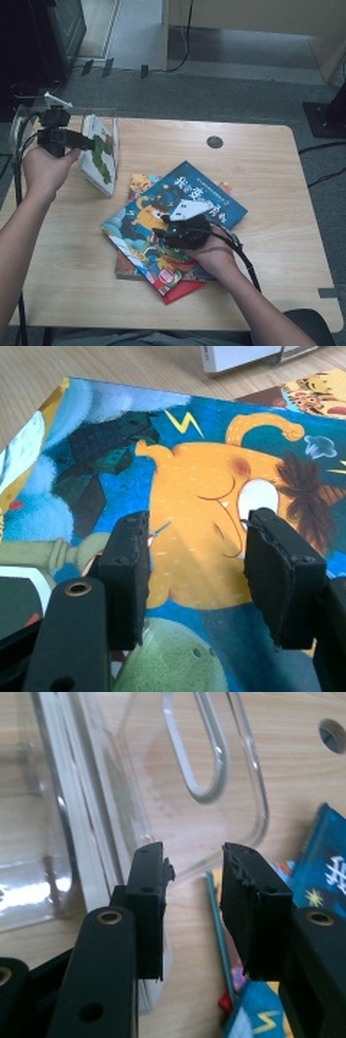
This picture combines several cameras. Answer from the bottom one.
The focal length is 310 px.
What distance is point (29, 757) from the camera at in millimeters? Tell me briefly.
Roughly 250 mm.
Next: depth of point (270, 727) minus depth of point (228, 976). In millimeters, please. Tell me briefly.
111 mm behind.
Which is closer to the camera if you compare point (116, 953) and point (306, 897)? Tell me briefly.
Point (116, 953) is closer to the camera.
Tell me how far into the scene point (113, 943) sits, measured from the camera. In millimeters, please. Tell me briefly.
Its depth is about 65 mm.
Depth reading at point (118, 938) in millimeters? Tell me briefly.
67 mm from the camera.
